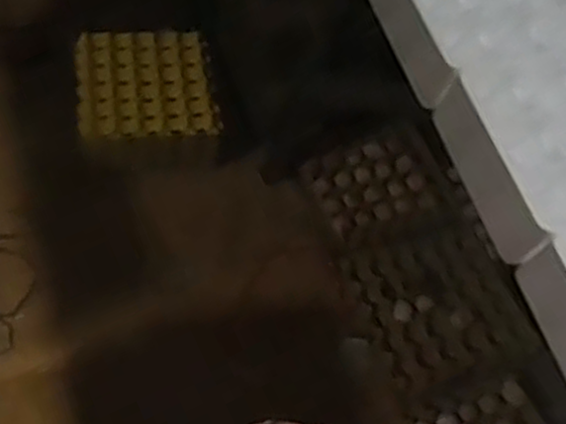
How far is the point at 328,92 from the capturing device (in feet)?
5.334

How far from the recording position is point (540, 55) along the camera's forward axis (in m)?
0.829

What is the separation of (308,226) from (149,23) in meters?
0.591

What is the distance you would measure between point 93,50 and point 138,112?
18.5 cm

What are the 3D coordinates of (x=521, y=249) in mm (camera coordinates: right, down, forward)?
(210, 34, 725)

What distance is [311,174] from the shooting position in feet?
5.399

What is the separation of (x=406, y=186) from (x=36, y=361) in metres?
0.876

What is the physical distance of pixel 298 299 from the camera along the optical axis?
1509 mm

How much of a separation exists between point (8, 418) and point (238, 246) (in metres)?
0.566

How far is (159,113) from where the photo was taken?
1.530 m

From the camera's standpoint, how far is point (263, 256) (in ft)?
5.058

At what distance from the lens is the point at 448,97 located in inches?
30.44

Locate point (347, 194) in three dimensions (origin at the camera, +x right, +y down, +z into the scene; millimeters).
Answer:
(128, -39, 1644)

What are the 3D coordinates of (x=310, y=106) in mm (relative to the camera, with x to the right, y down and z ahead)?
(49, -232, 1650)

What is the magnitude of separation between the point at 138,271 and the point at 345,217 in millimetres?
459

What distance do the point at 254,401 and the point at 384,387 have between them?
360 mm

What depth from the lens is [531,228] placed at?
70.2 cm

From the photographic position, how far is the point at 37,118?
1565mm
